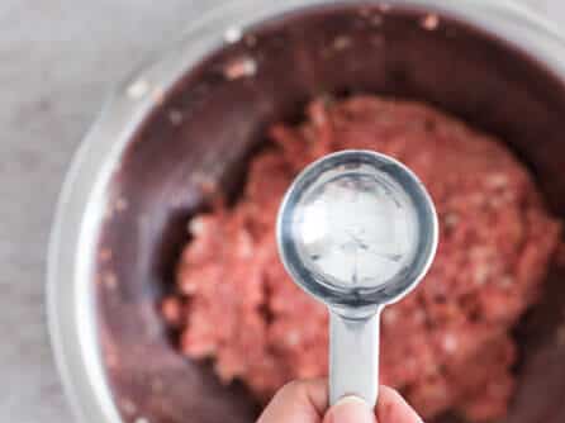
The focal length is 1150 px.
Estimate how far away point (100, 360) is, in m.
0.373
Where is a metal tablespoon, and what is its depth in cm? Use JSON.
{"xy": [356, 252], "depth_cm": 32.8}
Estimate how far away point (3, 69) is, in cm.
39.8
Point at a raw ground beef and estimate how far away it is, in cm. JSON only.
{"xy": [417, 328], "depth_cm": 41.3}
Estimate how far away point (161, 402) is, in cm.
39.5
